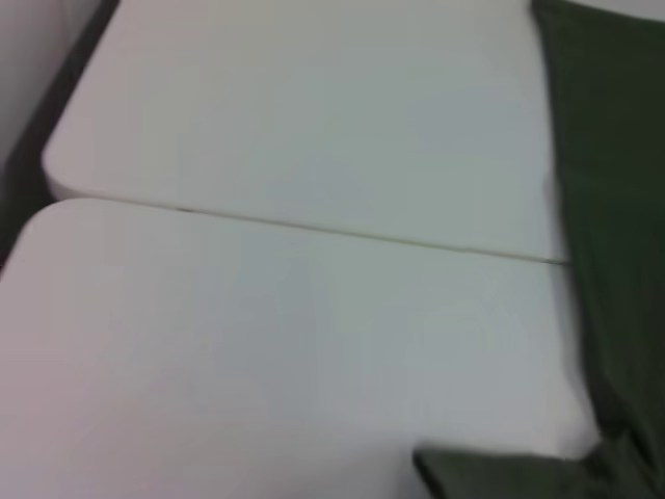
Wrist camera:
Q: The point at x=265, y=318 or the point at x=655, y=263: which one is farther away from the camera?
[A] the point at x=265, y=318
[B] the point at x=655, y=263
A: [B] the point at x=655, y=263
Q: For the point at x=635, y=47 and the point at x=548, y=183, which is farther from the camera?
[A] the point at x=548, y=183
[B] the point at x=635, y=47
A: [B] the point at x=635, y=47
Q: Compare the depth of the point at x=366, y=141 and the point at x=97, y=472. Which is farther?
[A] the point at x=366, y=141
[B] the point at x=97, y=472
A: [A] the point at x=366, y=141
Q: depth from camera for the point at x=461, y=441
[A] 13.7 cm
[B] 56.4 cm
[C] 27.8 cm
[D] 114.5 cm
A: [C] 27.8 cm
